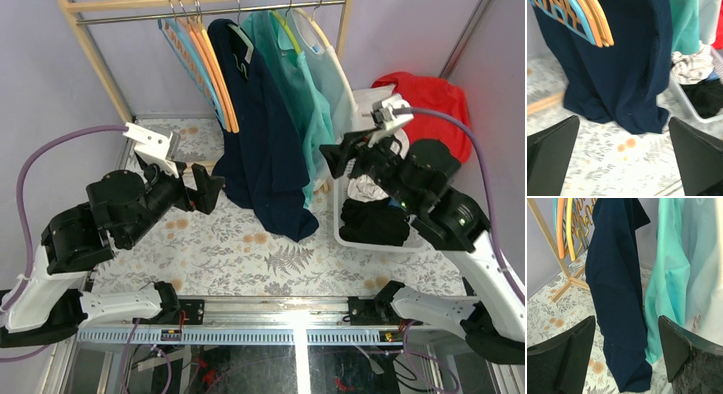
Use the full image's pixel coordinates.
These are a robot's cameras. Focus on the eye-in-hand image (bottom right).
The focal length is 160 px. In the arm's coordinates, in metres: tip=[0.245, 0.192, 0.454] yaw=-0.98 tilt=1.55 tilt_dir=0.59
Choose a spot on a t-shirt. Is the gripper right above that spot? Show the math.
T-shirt: pixel (616, 279)
Spot straight below the gripper: (642, 392)
Error right in the picture ≈ -0.023 m
Error up in the picture ≈ 0.111 m
Picture right, in the arm's axes = (cos(yaw), sin(yaw)) = (cos(-0.98), sin(-0.98)) = (0.557, -0.830)
Picture up, in the arm's axes = (-sin(yaw), cos(yaw)) = (0.830, 0.557)
Move = error right * picture right + error up * picture up = -0.023 * (0.557, -0.830) + 0.111 * (0.830, 0.557) = (0.079, 0.081) m
Target = tip + move = (0.245, 0.192) + (0.079, 0.081) = (0.324, 0.273) m
Length of the move = sqrt(0.079^2 + 0.081^2) = 0.113 m
Lined up (within 0.02 m)? 0.113 >= 0.02, so no
